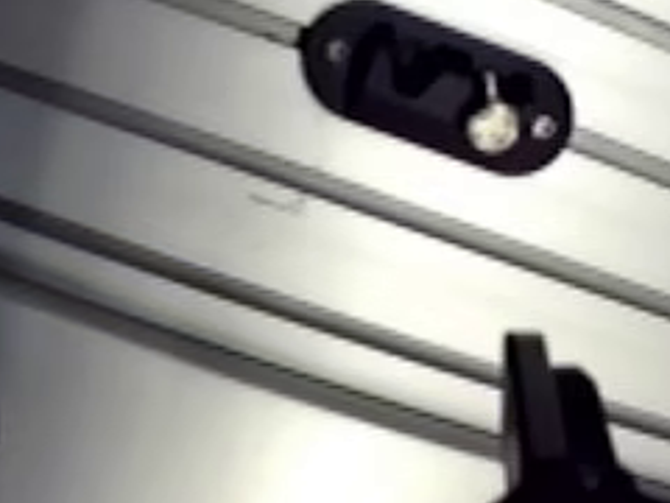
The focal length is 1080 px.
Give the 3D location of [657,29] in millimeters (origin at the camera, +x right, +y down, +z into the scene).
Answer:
(126, -87, 400)

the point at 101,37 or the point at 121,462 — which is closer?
the point at 101,37

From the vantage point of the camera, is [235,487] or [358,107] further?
[235,487]

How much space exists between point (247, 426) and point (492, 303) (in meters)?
0.108

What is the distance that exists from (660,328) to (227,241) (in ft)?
0.581

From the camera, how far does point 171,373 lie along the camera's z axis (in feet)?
1.358

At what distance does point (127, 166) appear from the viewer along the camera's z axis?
0.404 m

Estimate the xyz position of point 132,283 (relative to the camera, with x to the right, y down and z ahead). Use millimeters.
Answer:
(-80, 13, 417)

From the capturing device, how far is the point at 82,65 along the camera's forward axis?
39.4 centimetres

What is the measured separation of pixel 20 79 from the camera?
0.399 metres

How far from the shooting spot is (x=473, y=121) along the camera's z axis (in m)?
0.350

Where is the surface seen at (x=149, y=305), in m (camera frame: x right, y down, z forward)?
(-0.073, 0.021, 0.418)

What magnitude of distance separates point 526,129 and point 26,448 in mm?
237

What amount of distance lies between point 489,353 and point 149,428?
139 millimetres

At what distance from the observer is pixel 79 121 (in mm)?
399

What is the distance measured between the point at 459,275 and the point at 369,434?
2.85 inches

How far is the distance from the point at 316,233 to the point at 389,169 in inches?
1.46

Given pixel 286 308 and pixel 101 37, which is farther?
pixel 286 308

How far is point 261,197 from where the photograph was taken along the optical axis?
407 mm

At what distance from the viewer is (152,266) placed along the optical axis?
41.6 cm

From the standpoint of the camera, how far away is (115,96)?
0.397m
